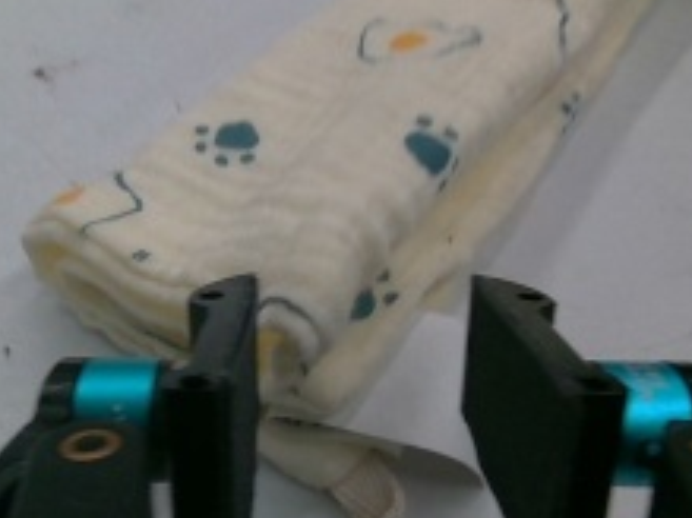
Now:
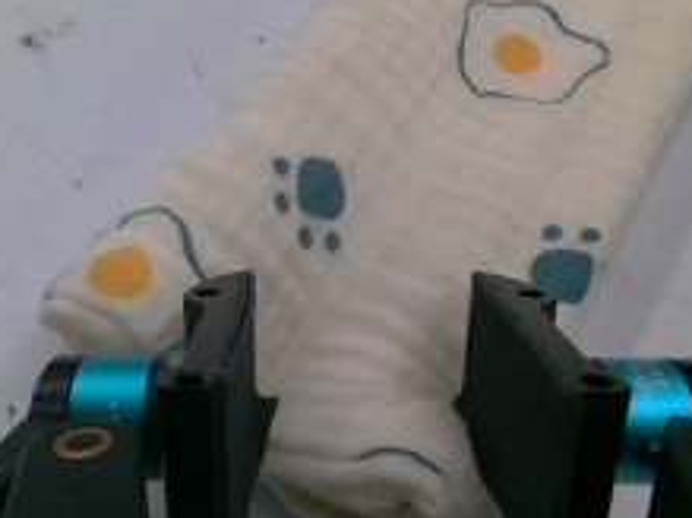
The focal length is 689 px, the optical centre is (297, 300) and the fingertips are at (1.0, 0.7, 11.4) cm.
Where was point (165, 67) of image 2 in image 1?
[152, 101]
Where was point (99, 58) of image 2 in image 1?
[98, 91]
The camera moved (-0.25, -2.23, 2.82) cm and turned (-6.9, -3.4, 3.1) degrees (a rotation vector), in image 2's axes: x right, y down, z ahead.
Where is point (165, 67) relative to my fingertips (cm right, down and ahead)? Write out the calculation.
In image 1: (152, 101)
Lens distortion: small
Corrected for the turn = (152, 101) rotated by (6.9, 3.4, -3.1) degrees = (176, 18)
Disparity in y = 18 - 67 = -49 px
Pixels from centre = 18 - 300 = -282 px
Depth = (focal length * move down - pixels from centre * move ahead) / disparity = (689 * (-2.23) - (-282) * 2.82) / (-49) = (-1536.47 - (-795.24)) / (-49) = -741.23 / (-49) = 15.1 cm
Right of the camera = (x - centre x) * depth / focal length = (165 - 297) * 15.1 / 689 = -2.9 cm
Down from the camera = (y - centre y) * depth / focal length = (67 - 300) * 15.1 / 689 = -5.1 cm
From the fingertips = (right, down, depth) - fingertips = (-2.9, -5.1, 15.1) - (1.0, 0.7, 11.4) = (-3.9, -5.8, 3.7) cm
Between the fingers? no
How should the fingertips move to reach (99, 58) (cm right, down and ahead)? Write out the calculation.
In image 1: (98, 91)
Lens distortion: small
Corrected for the turn = (98, 91) rotated by (6.9, 3.4, -3.1) degrees = (120, 11)
Disparity in y = 11 - 58 = -47 px
Pixels from centre = 11 - 300 = -289 px
Depth = (focal length * move down - pixels from centre * move ahead) / disparity = (689 * (-2.23) - (-289) * 2.82) / (-47) = (-1536.47 - (-814.98)) / (-47) = -721.49 / (-47) = 15.4 cm
Right of the camera = (x - centre x) * depth / focal length = (99 - 297) * 15.4 / 689 = -4.4 cm
Down from the camera = (y - centre y) * depth / focal length = (58 - 300) * 15.4 / 689 = -5.4 cm
From the fingertips = (right, down, depth) - fingertips = (-4.4, -5.4, 15.4) - (1.0, 0.7, 11.4) = (-5.4, -6.1, 4.0) cm
Between the fingers? no
